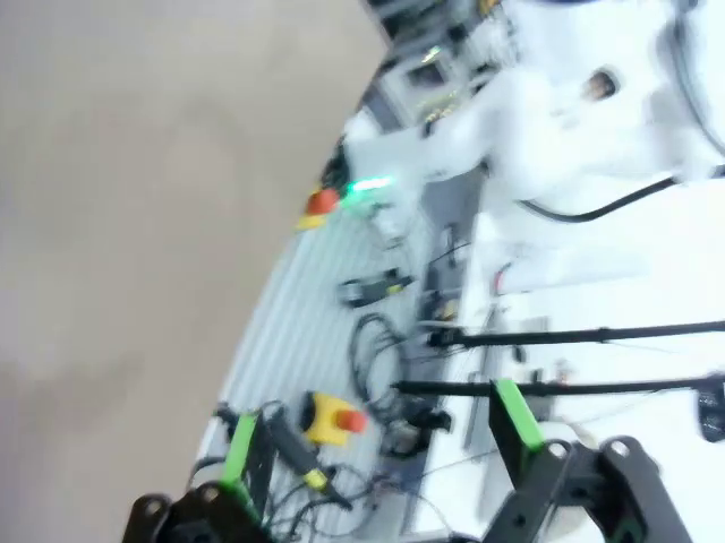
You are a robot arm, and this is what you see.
Is it the case that the point at [27, 402] lies farther from the camera than the point at [291, 97]? Reply YES or NO.
Answer: NO.
Please tell me the depth of the point at [519, 155] as seen from the camera. Answer in inches.
Answer: Roughly 23.8 inches.
Estimate the distance from the camera to the point at [425, 439]. Answer in inches.
Answer: Roughly 33.7 inches.
Which sits closer to the camera, the point at [344, 52] or the point at [223, 294], in this frame?
Answer: The point at [223, 294].
